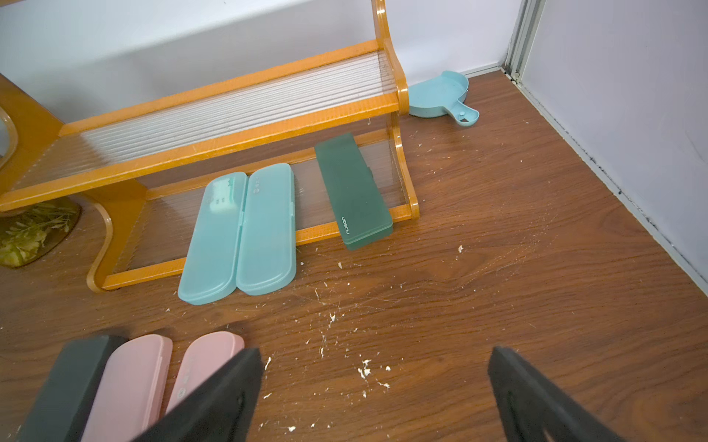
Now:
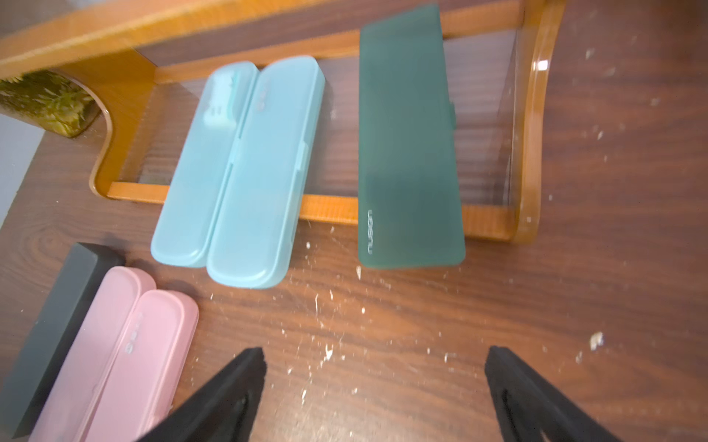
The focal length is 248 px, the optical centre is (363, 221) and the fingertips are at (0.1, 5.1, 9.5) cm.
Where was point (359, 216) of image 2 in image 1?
[338, 222]
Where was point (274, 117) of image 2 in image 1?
[267, 194]
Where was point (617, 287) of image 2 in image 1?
[460, 225]
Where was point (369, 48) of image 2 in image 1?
[321, 153]
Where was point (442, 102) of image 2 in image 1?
[365, 168]
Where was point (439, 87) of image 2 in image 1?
[362, 163]
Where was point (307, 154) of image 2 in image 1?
[294, 208]
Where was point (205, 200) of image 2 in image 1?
[224, 250]
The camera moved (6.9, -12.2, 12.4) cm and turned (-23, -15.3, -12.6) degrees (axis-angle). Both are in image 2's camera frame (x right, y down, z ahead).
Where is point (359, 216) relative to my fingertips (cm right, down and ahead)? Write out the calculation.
Match in image 1: (338, 222)
Lens distortion: small
Without the rotation = (338, 222) rotated by (23, 15.3, 12.6) degrees = (418, 118)
Shift in y = 118 - 216 = -98 px
Pixels from centre = 118 - 221 = -103 px
Depth = (focal length * move down - pixels from centre * move ahead) / shift = (248 * (-12.2) - (-103) * 12.4) / (-98) = (-3025.6 - (-1277.2)) / (-98) = -1748.4 / (-98) = 17.8 cm
Right of the camera = (x - centre x) * depth / focal length = (359 - 363) * 17.8 / 248 = -0.3 cm
Down from the camera = (y - centre y) * depth / focal length = (216 - 221) * 17.8 / 248 = -0.4 cm
From the fingertips = (right, down, depth) - fingertips = (-0.3, -0.4, 17.8) - (0.1, 5.1, 9.5) = (-0.4, -5.5, 8.3) cm
Would the fingertips close on that exact spot? no
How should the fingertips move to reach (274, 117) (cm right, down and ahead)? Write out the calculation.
Match in image 1: (267, 194)
Lens distortion: small
Without the rotation = (267, 194) rotated by (23, 15.3, 12.6) degrees = (350, 72)
Shift in x = 350 - 274 = 76 px
Pixels from centre = 350 - 363 = -13 px
Depth = (focal length * move right - pixels from centre * move ahead) / shift = (248 * 6.9 - (-13) * 12.4) / 76 = (1711.2 - (-161.2)) / 76 = 1872.4 / 76 = 24.6 cm
Right of the camera ~ -8.9 cm
Down from the camera ~ -9.7 cm
From the fingertips = (right, down, depth) - fingertips = (-8.9, -9.7, 24.6) - (0.1, 5.1, 9.5) = (-9.0, -14.8, 15.1) cm
Would the fingertips close on that exact spot? no
